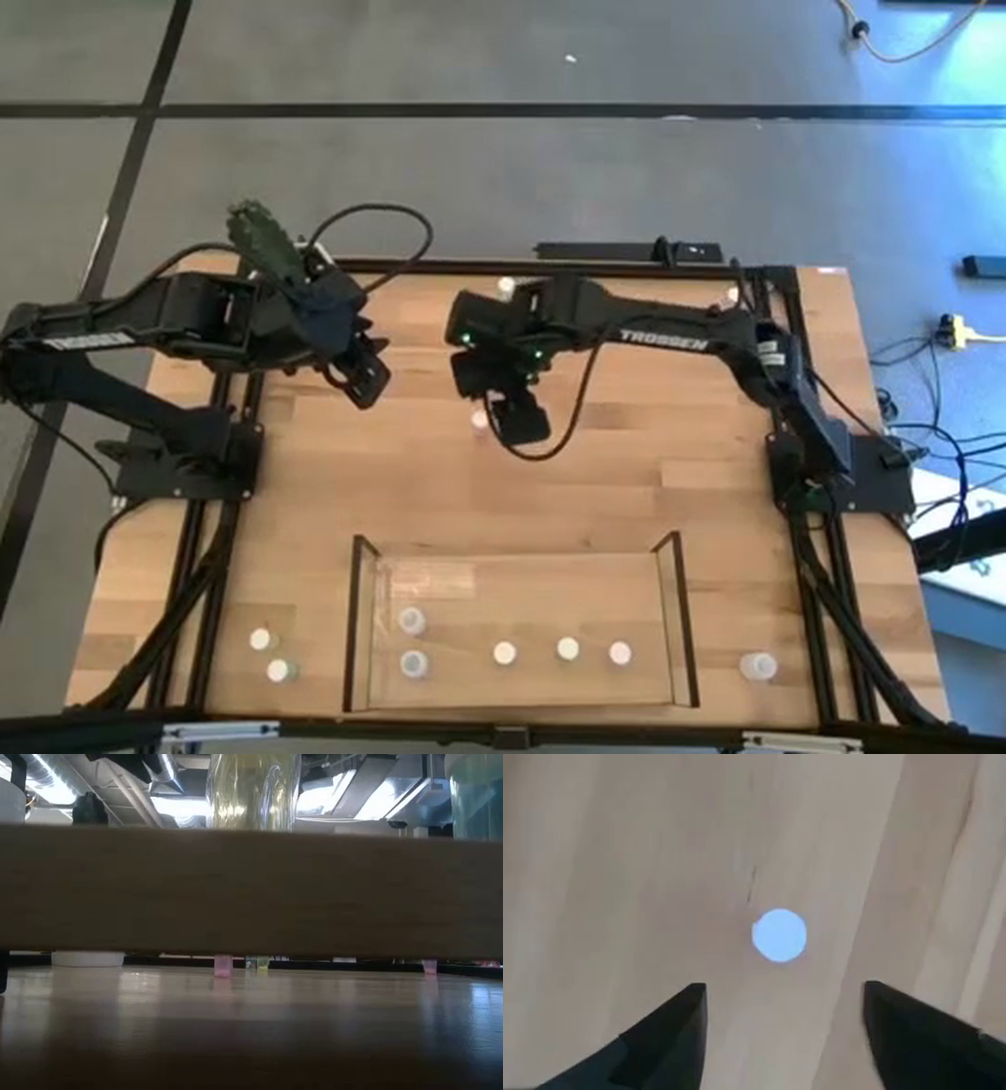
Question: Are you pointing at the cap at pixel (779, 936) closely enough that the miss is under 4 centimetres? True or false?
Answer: true

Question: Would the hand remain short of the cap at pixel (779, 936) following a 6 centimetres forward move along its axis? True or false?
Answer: true

